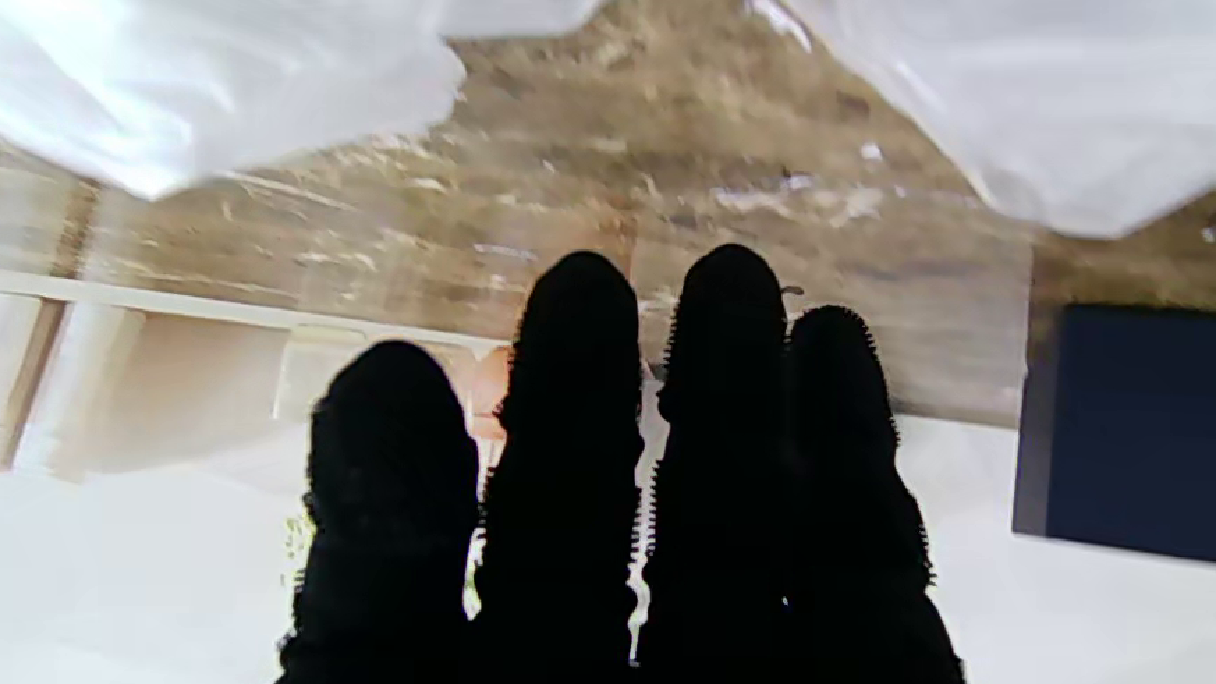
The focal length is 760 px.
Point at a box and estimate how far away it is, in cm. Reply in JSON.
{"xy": [1172, 439], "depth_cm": 22.6}
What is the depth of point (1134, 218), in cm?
17.9
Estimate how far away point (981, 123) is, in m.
0.147
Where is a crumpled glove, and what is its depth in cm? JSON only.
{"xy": [1156, 22], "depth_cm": 11.3}
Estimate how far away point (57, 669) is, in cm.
58.8
